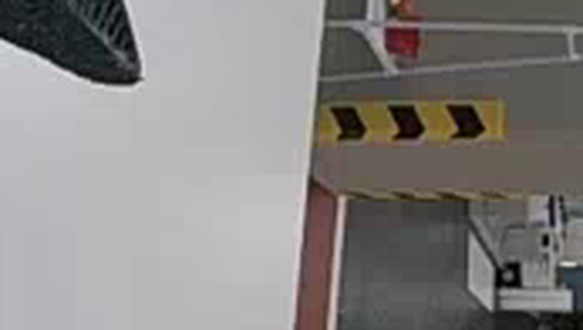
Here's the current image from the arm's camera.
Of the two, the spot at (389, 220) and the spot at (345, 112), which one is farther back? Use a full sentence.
For the spot at (389, 220) versus the spot at (345, 112), the deeper object is the spot at (389, 220).
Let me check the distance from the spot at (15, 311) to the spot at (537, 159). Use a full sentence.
distance from the spot at (15, 311) to the spot at (537, 159) is roughly 227 centimetres
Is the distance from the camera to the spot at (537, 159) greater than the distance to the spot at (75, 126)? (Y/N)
Y
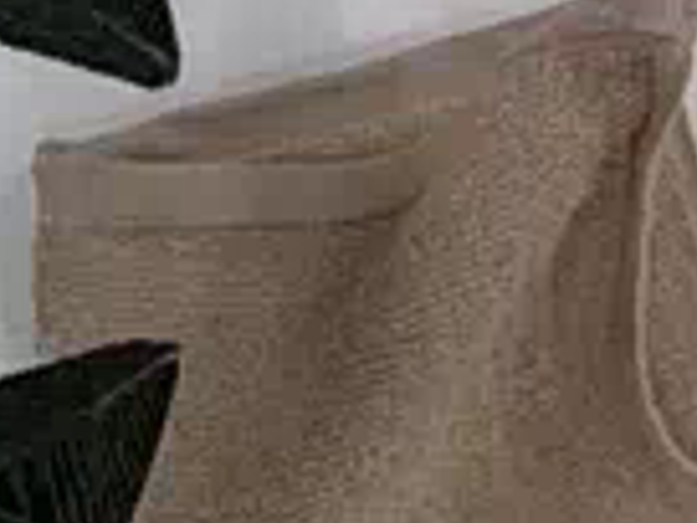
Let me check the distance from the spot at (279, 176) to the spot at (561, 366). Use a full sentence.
distance from the spot at (279, 176) to the spot at (561, 366) is roughly 8 centimetres
